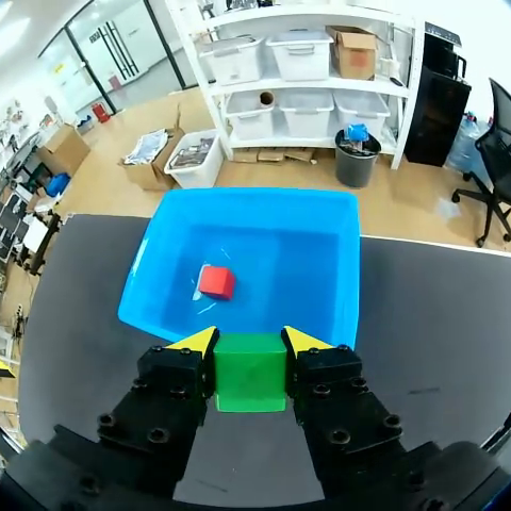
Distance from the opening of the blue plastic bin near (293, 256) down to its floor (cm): 7.0
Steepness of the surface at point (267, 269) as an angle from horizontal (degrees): 2
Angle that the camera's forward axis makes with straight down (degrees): 28
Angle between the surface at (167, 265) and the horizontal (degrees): 83
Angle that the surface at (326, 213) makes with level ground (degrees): 88
